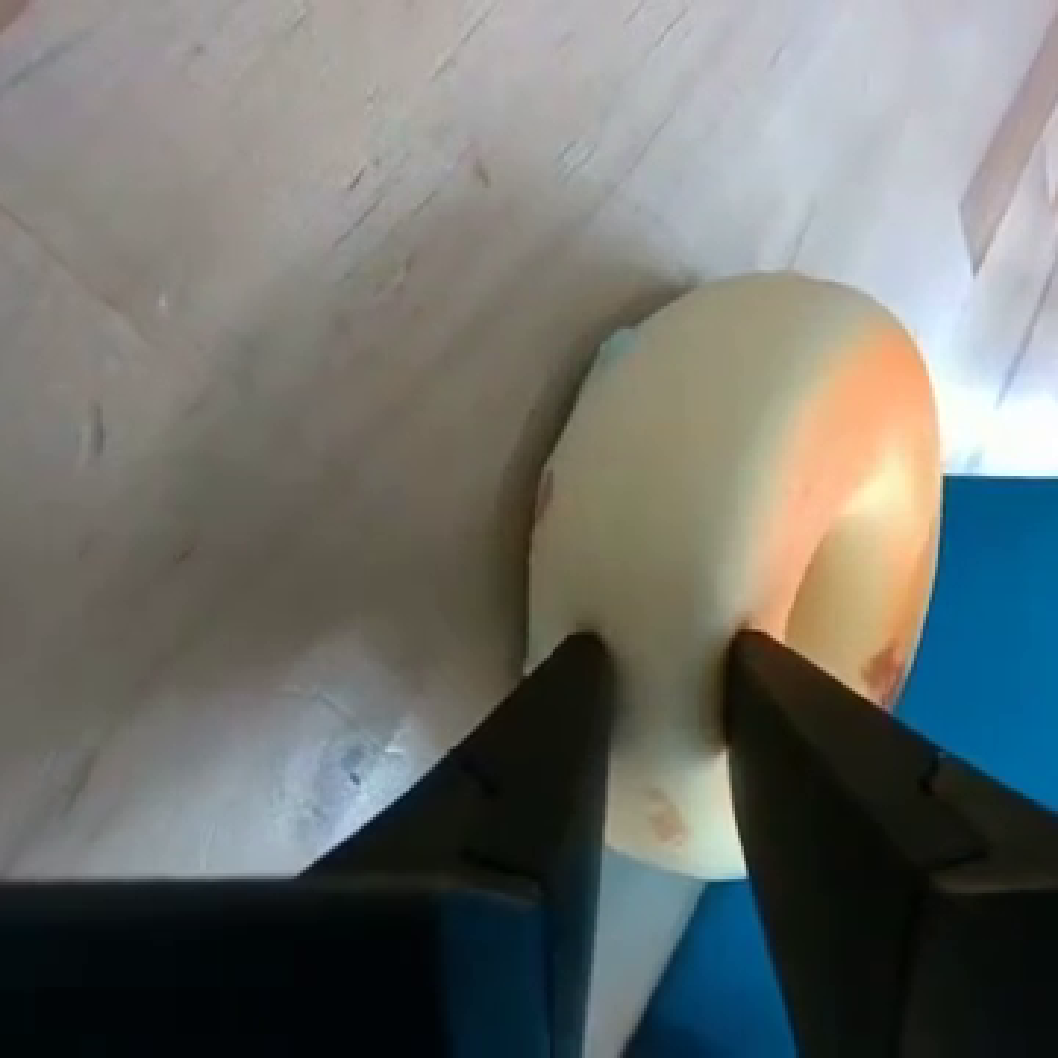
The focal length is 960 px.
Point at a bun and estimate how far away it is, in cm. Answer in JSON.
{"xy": [750, 530], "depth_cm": 9.2}
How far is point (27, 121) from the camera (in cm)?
6.2
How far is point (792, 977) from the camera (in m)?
0.085
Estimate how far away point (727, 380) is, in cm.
9.6
